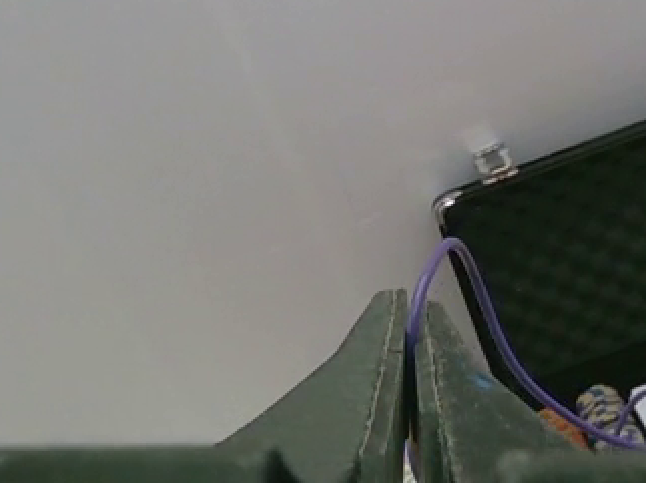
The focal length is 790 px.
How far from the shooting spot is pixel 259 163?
631mm

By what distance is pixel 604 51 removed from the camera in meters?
0.604

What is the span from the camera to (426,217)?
0.667 m

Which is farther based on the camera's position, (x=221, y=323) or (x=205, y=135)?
(x=221, y=323)

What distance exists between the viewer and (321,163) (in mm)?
635

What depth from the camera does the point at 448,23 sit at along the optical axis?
584 millimetres

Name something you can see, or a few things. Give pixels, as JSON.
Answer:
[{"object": "thin purple cable", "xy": [496, 331]}]

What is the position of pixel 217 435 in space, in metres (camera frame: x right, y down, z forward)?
(-0.098, 0.185, 0.773)

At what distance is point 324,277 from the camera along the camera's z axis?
69.1 cm

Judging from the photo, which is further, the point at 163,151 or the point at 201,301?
the point at 201,301

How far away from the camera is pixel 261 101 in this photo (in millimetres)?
604

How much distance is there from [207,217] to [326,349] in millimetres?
172

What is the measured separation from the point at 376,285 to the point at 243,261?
4.63 inches

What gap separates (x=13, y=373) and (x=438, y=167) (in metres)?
0.406

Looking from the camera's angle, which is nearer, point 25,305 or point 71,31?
point 71,31

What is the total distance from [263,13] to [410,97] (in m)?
0.129

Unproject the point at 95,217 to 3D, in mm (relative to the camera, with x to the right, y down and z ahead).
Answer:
(-177, -19, 643)

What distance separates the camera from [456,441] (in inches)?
3.07
